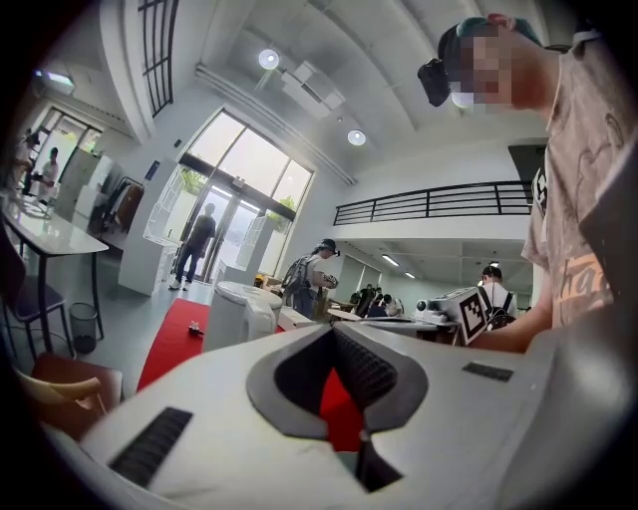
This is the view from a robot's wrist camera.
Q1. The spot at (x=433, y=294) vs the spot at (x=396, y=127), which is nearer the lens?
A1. The nearer one is the spot at (x=396, y=127).

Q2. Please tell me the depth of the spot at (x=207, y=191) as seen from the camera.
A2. Somewhere near 2.84 metres.

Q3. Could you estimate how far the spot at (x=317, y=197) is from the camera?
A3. 4.47 metres.

